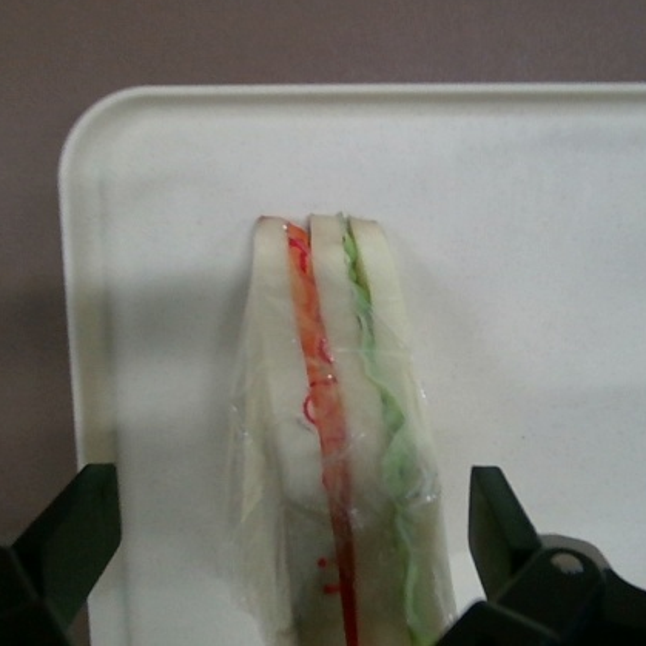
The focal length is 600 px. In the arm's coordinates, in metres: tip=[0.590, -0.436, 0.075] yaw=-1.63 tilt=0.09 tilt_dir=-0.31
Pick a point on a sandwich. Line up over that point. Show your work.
Sandwich: at (338, 447)
Where the gripper would land: (299, 475)
Error right in the image ≈ 0.012 m
Error up in the image ≈ 0.007 m
Image right, in the arm's axes = (cos(yaw), sin(yaw)) = (cos(-1.63), sin(-1.63)) = (-0.059, -0.998)
Image up, in the arm's axes = (-sin(yaw), cos(yaw)) = (0.998, -0.059)
Move = error right * image right + error up * image up = 0.012 * (-0.059, -0.998) + 0.007 * (0.998, -0.059) = (0.006, -0.012) m
Goal = tip + move = (0.590, -0.436) + (0.006, -0.012) = (0.596, -0.448) m
Length of the move = sqrt(0.006^2 + (-0.012)^2) = 0.013 m
Lined up before moving (within 0.02 m)? 0.013 < 0.02, so yes
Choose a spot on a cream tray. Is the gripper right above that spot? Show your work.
Cream tray: at (617, 292)
Where the gripper would land: (299, 475)
Error right in the image ≈ 0.124 m
Error up in the image ≈ 0.041 m
Image right, in the arm's axes = (cos(yaw), sin(yaw)) = (cos(-1.63), sin(-1.63)) = (-0.059, -0.998)
Image up, in the arm's axes = (-sin(yaw), cos(yaw)) = (0.998, -0.059)
Move = error right * image right + error up * image up = 0.124 * (-0.059, -0.998) + 0.041 * (0.998, -0.059) = (0.034, -0.126) m
Goal = tip + move = (0.590, -0.436) + (0.034, -0.126) = (0.624, -0.562) m
Length of the move = sqrt(0.034^2 + (-0.126)^2) = 0.131 m
Lined up (within 0.02 m)? 0.131 >= 0.02, so no
